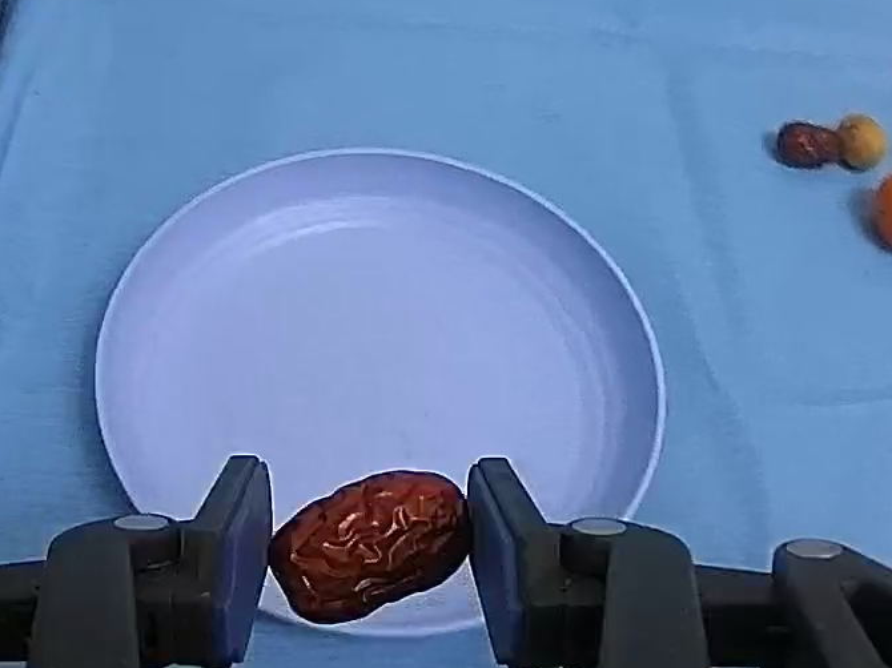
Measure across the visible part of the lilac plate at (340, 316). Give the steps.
Real span ≈ 20.2 cm
Edges: (98, 338), (652, 333)
Apparent span = sqrt((652 - 98)^2 + (338 - 333)^2) = 554 px
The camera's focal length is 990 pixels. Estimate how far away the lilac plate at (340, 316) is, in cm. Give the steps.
Distance from the camera = focal length * real span / apparent span = 990 * 20.2 / 554 = 36.1 cm
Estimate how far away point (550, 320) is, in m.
0.379
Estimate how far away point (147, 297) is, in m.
0.360
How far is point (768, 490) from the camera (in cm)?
34.3
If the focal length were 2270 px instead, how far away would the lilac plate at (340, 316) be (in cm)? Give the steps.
Distance from the camera = focal length * real span / apparent span = 2270 * 20.2 / 554 = 82.8 cm
